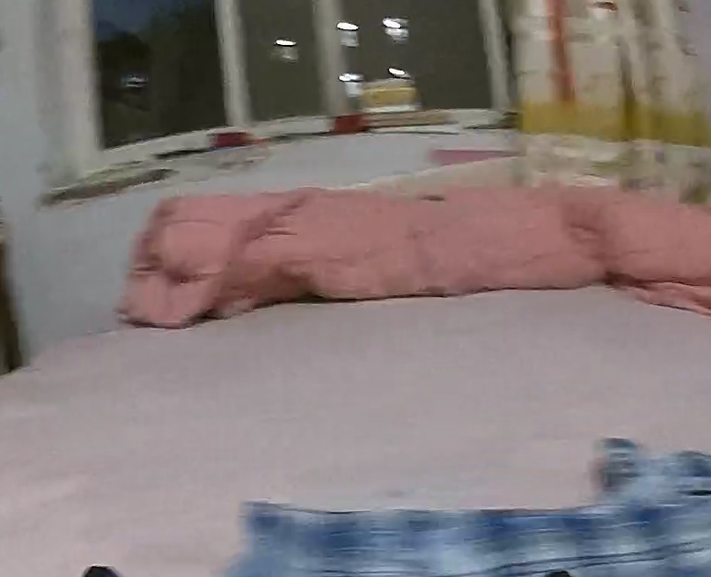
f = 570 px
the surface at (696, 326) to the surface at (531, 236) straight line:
15 inches
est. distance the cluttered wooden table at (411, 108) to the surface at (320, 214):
Not found
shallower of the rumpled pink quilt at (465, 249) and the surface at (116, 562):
The surface at (116, 562)
